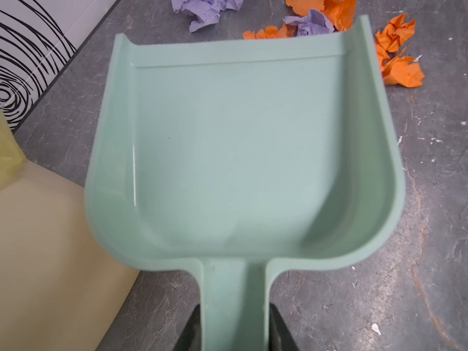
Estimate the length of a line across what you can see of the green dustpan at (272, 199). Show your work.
True size: about 13.2 cm
Endpoints: (87, 214), (404, 190)
Size in pixels = sqrt((404 - 87)^2 + (214 - 190)^2) = 318 px
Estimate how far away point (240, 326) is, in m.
0.07
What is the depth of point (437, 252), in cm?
22.6
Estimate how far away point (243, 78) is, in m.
0.13
